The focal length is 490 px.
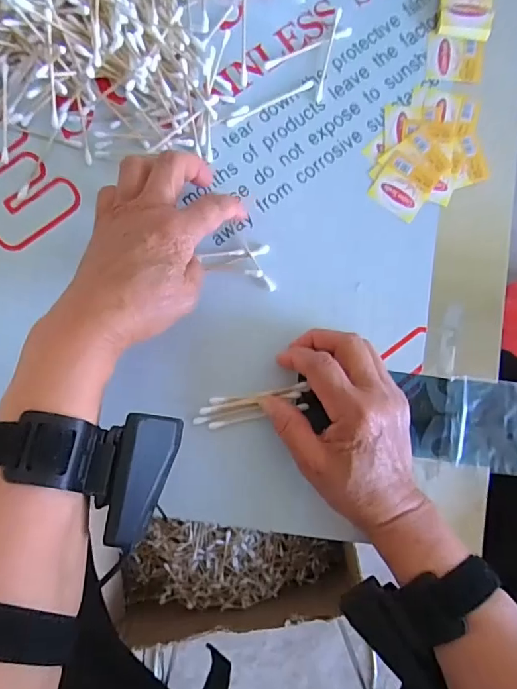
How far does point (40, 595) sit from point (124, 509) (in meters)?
0.05

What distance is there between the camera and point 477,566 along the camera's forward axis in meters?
0.29

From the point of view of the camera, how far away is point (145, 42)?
0.35 m

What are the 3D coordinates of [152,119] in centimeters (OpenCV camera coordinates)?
(-7.9, -16.9, 36.6)

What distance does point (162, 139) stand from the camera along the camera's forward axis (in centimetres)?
36.3

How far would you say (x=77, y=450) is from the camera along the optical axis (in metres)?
0.25

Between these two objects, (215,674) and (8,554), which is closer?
(8,554)

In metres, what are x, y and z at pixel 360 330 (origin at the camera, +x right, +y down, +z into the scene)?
(0.076, -0.011, 0.363)

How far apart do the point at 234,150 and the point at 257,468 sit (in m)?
0.26

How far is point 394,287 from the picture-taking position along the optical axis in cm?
36.8

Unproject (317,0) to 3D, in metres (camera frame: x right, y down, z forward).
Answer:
(0.046, -0.268, 0.379)

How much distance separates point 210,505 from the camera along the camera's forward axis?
42.2 cm

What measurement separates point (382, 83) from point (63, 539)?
1.255ft

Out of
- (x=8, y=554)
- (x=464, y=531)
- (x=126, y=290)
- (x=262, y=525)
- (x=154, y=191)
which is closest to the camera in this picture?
(x=8, y=554)

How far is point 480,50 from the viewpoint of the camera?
0.38 m

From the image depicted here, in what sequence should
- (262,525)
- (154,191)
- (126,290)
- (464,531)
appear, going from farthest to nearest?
(262,525) > (464,531) > (154,191) > (126,290)

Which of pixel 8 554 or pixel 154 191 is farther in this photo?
pixel 154 191

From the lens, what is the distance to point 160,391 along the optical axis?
1.182 feet

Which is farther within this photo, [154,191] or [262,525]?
[262,525]

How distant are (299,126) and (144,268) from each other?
0.18 metres

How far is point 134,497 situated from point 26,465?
58 mm

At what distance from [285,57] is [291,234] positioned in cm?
13.9

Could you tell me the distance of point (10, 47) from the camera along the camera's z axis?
352 millimetres
